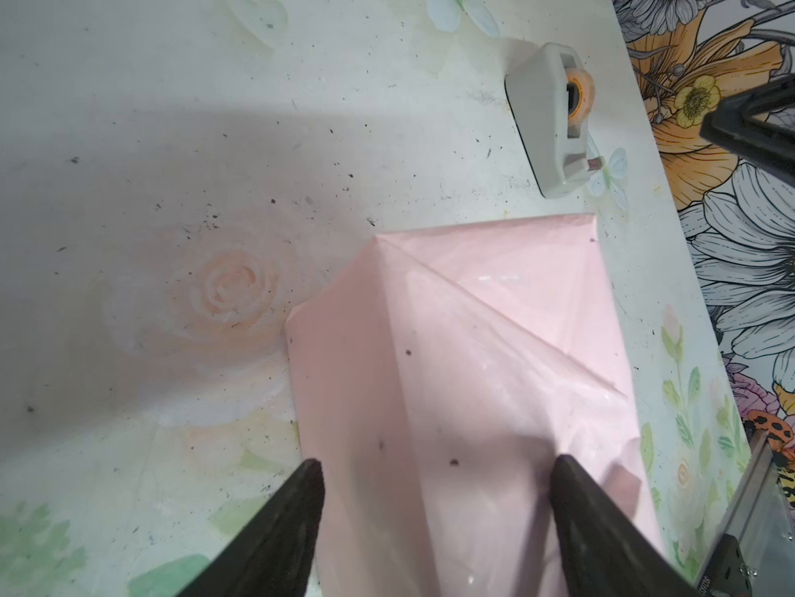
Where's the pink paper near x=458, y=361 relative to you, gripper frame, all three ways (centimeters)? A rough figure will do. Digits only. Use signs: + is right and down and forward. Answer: +1, -4, +0
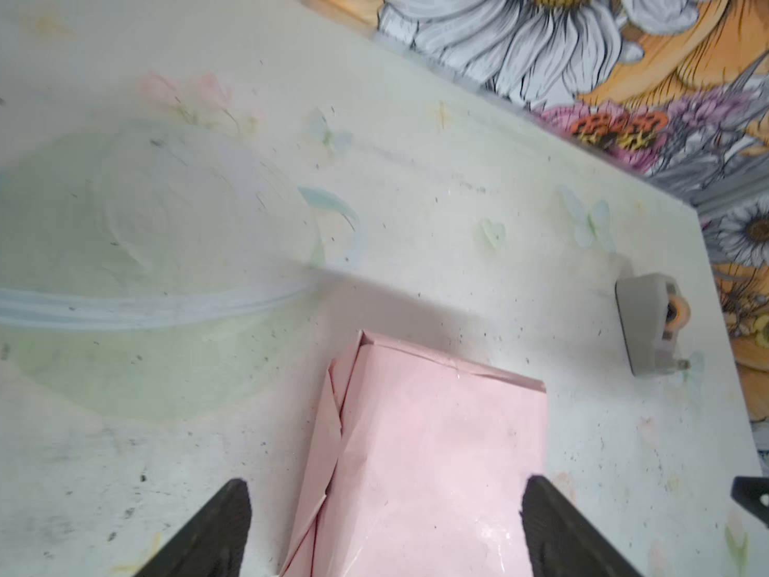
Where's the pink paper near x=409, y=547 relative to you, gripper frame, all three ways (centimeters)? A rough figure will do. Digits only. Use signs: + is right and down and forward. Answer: +1, +11, +5
